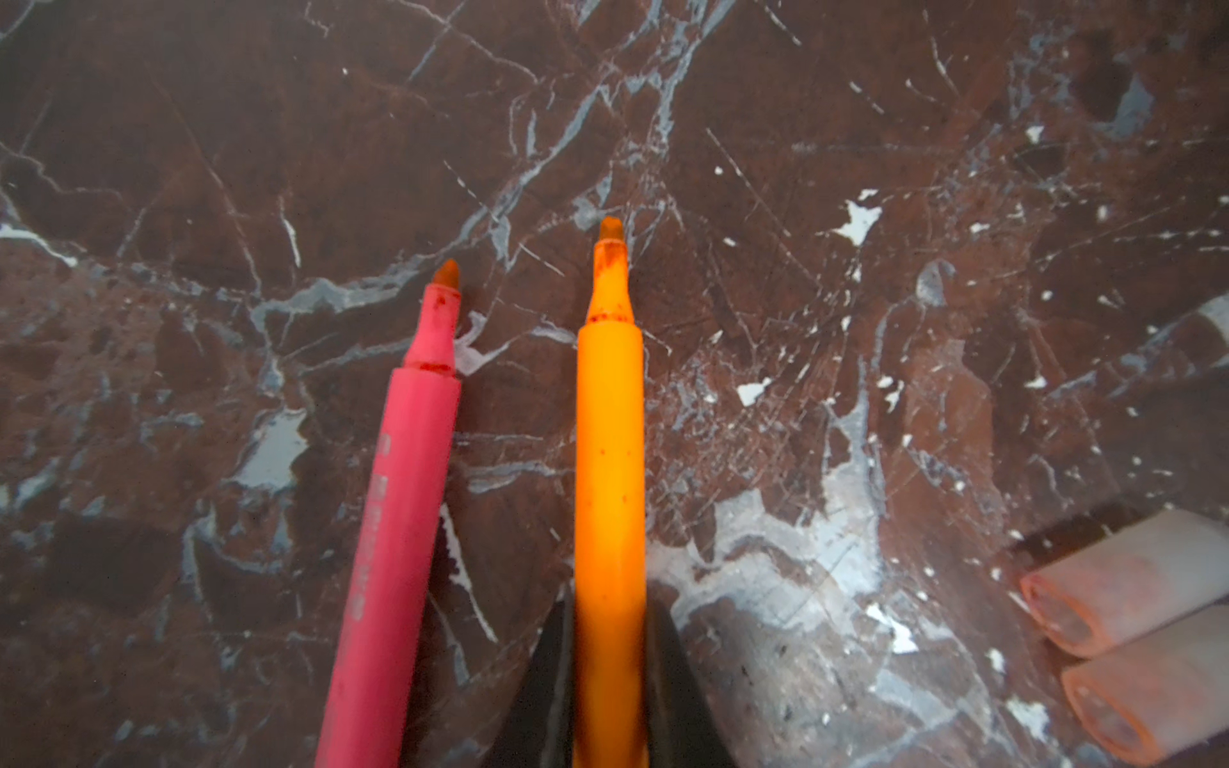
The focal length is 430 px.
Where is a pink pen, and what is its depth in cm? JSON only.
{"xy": [373, 667], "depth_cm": 8.7}
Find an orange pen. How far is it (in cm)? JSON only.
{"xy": [612, 740], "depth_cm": 6.1}
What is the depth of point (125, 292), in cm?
11.5
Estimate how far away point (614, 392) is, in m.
0.090
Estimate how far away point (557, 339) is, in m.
0.109
